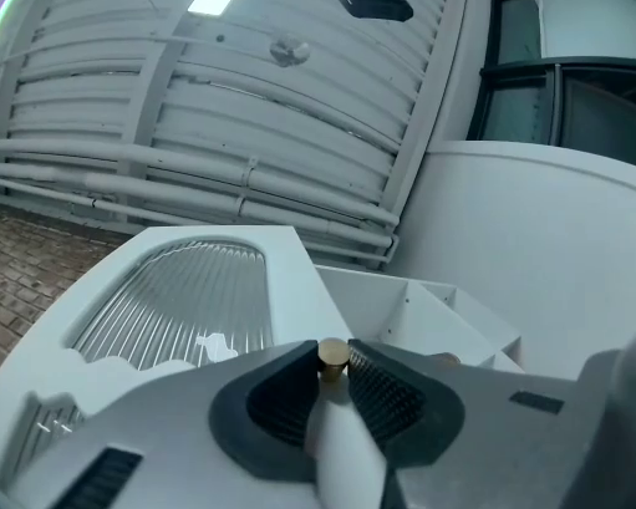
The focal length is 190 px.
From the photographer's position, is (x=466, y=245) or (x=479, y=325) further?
(x=466, y=245)

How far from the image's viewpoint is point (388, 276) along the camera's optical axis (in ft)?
1.695

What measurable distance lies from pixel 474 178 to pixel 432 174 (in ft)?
1.132

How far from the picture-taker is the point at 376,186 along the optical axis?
1461mm

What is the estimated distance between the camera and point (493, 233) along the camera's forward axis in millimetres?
730

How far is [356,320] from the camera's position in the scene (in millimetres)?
533

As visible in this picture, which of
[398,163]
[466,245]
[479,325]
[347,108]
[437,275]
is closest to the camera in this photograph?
[479,325]

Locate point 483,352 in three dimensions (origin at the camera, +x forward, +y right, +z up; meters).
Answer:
(0.299, 0.360, -0.220)

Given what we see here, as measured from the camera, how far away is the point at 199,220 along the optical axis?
0.880 m

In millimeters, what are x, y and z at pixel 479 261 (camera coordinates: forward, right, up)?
(782, 836, -41)

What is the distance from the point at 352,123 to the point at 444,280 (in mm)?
1242

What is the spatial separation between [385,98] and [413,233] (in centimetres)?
108.6

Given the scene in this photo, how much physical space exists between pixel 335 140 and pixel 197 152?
949 mm

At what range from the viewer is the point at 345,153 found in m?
1.293

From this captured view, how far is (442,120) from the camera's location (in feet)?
3.524

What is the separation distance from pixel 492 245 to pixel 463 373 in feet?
3.501

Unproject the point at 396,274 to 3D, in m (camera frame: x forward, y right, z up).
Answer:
(1.339, 0.589, -0.152)

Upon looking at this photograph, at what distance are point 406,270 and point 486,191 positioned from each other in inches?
28.68

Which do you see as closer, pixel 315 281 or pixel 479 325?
pixel 315 281

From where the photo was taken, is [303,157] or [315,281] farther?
[303,157]

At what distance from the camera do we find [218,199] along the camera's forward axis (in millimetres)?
838

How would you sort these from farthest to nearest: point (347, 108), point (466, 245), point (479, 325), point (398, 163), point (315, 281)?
point (398, 163), point (347, 108), point (466, 245), point (479, 325), point (315, 281)

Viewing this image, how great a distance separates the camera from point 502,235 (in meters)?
0.686
